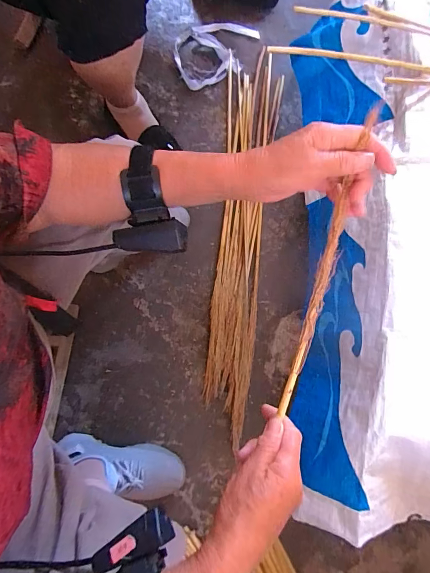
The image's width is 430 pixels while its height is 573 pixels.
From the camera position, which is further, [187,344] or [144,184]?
[187,344]

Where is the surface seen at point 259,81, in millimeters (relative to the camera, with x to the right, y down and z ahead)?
(119, -549, 922)

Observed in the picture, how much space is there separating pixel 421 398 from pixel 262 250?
16.59 inches

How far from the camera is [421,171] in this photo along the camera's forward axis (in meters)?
0.529

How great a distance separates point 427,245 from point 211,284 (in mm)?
406

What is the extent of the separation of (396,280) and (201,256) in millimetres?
402

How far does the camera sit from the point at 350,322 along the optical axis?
575 millimetres

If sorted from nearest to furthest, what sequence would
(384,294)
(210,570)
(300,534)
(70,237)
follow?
(210,570), (70,237), (384,294), (300,534)

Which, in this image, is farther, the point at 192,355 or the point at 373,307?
the point at 192,355

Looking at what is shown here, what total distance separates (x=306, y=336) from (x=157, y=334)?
0.453 metres

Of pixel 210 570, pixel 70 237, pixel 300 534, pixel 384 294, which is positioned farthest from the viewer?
pixel 300 534

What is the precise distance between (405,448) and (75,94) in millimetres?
960

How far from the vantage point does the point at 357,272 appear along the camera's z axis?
568 millimetres

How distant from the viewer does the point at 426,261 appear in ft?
1.667

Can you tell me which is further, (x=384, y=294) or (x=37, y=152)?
(x=384, y=294)

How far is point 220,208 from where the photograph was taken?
0.789 metres

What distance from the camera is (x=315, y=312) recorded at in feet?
1.161

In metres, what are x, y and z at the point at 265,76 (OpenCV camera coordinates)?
(0.132, -0.552, 0.904)

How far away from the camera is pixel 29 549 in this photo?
379mm

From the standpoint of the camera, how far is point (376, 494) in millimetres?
498

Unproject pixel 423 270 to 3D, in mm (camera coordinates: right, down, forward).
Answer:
(290, -24, 506)

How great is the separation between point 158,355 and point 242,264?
261 mm

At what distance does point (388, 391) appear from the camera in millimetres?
483
